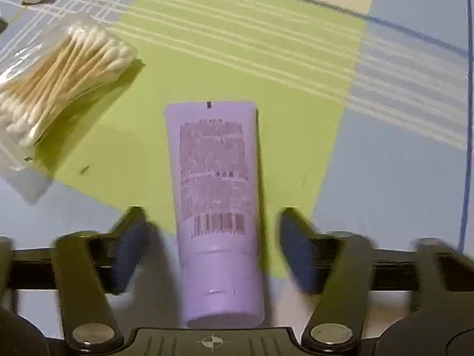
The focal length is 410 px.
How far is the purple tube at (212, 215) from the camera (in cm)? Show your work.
True size ~ 2.9 cm
Opposite edges: (175, 217), (259, 213)
Size in pixels = sqrt((259 - 175)**2 + (217 - 213)**2) = 84 px
Depth = focal length * true size / size in pixels = 410 * 2.9 / 84 = 14.2 cm
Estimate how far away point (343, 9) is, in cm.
25.0
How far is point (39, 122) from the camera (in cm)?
17.9
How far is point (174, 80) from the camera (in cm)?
21.8
